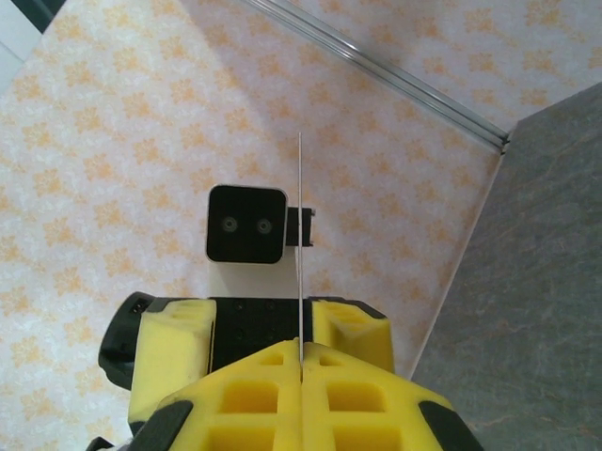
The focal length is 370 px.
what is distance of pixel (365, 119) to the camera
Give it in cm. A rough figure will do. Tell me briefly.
The depth is 81 centimetres.
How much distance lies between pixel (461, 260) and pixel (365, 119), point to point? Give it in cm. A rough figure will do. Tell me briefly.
About 36 centimetres apart.
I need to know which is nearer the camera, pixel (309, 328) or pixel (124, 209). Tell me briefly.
Looks like pixel (309, 328).
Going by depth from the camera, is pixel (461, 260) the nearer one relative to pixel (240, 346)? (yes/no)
No
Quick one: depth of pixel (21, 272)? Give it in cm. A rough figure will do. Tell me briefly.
I'd say 67 centimetres.
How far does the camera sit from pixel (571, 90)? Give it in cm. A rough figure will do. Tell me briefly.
That's 64 centimetres.
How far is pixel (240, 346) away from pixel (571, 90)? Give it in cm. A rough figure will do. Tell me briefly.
Approximately 74 centimetres.
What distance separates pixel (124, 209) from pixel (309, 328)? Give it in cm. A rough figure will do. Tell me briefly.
roughly 63 centimetres
